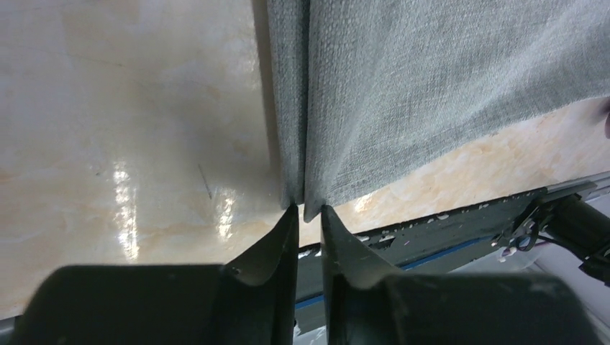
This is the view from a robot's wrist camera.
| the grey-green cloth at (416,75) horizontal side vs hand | Right |
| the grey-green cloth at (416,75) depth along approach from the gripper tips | 1.4 inches |
